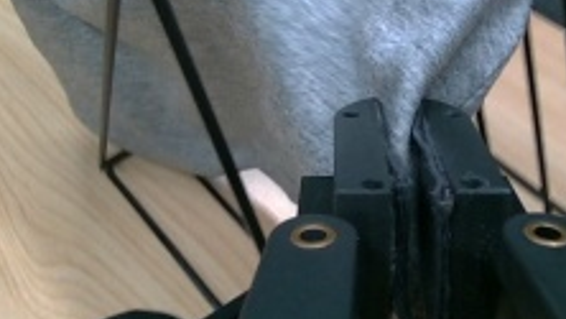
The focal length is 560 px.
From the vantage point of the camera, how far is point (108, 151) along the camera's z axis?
303mm

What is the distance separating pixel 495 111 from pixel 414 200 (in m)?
0.24

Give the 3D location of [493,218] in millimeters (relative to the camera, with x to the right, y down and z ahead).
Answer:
(29, 8, 75)

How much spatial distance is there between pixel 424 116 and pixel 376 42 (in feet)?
0.07

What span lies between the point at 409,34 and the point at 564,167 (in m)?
0.22

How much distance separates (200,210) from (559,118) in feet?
0.68

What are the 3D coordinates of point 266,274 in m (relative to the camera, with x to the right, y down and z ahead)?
(-0.002, 0.013, 0.064)

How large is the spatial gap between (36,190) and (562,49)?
1.041ft

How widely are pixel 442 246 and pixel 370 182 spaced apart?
0.01 meters

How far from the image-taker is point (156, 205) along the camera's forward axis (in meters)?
0.28

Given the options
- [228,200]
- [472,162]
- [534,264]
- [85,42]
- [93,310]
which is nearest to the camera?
[534,264]

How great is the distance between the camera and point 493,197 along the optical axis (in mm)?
74

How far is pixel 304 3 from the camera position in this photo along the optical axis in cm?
14.0

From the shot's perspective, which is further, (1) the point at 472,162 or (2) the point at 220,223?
(2) the point at 220,223

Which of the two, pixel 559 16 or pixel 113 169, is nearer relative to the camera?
pixel 113 169

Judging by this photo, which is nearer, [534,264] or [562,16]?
[534,264]

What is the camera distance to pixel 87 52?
0.22 meters

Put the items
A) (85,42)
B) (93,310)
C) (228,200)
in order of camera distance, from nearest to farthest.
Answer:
(85,42)
(93,310)
(228,200)

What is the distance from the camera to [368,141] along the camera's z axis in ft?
0.29

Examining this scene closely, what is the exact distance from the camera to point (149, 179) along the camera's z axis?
0.962ft

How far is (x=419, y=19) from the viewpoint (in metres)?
0.11

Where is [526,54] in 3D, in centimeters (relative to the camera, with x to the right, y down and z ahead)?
(15.3, -6.5, 32.9)

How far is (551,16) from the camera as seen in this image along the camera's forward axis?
1.30m
